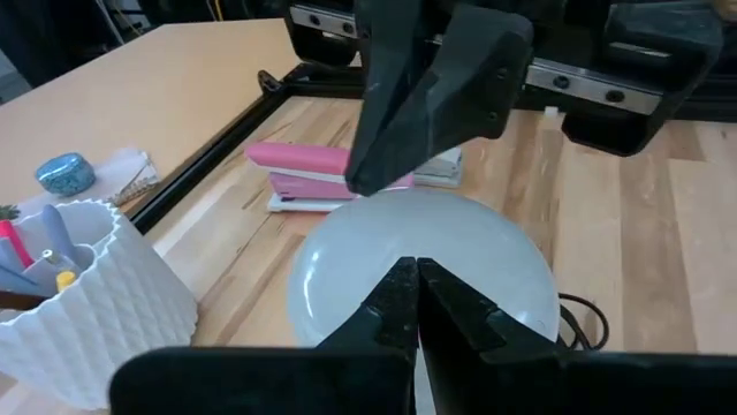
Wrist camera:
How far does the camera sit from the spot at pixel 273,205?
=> ~15.9 in
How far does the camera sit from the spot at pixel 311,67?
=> ~24.4 in
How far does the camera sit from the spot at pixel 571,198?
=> ~14.0 in
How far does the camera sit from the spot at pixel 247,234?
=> ~15.6 in
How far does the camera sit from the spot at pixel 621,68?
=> ~5.6 in
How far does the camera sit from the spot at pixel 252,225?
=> ~16.0 in
